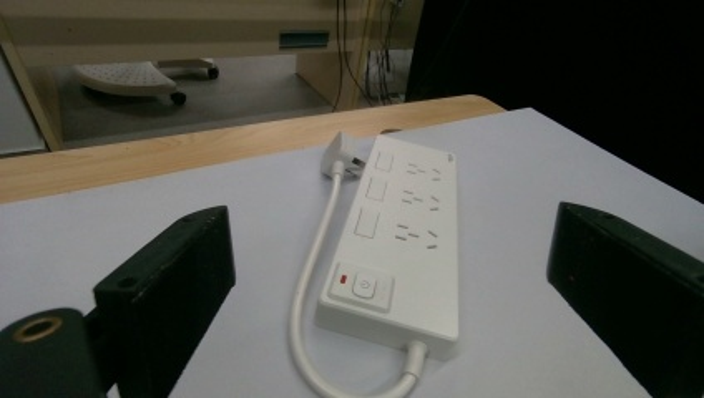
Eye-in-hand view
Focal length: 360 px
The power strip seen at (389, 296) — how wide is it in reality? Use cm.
8.2cm
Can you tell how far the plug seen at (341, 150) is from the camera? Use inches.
12.8in
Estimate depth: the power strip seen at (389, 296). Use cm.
22.0cm
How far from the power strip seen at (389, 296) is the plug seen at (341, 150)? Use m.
0.151m
